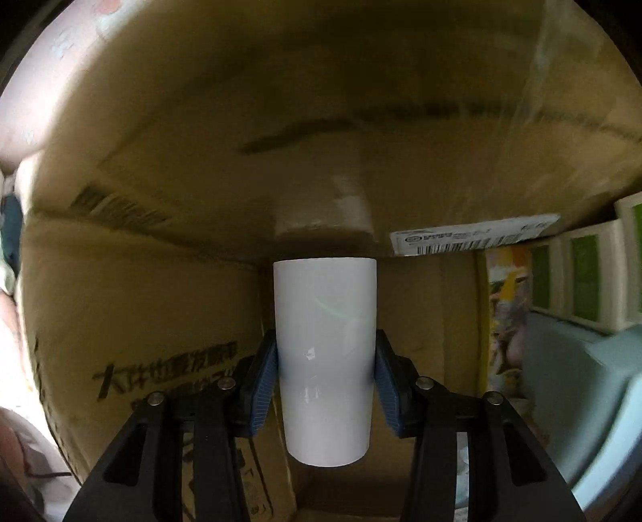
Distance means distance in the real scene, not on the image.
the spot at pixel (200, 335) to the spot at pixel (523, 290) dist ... 19.5 cm
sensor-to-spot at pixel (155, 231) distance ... 6.9 cm
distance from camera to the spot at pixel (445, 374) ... 16.2 cm
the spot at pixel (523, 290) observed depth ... 12.7 cm
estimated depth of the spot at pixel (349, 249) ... 11.0 cm
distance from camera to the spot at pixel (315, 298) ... 9.7 cm
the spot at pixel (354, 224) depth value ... 7.8 cm
